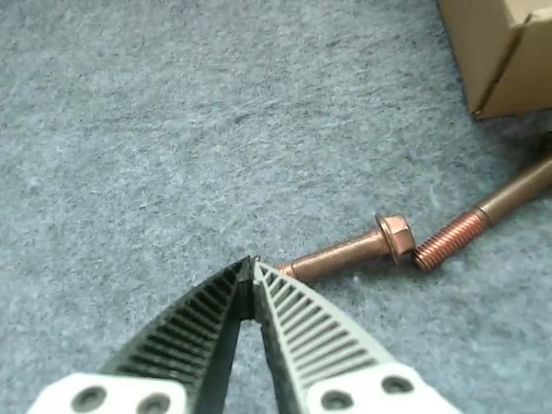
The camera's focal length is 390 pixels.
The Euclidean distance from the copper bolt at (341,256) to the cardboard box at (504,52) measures 87mm.
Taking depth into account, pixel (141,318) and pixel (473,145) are 158mm apart.
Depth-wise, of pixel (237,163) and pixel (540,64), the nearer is pixel (540,64).
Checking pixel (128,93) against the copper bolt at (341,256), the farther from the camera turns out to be pixel (128,93).
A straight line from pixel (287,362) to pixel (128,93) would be 180mm long.
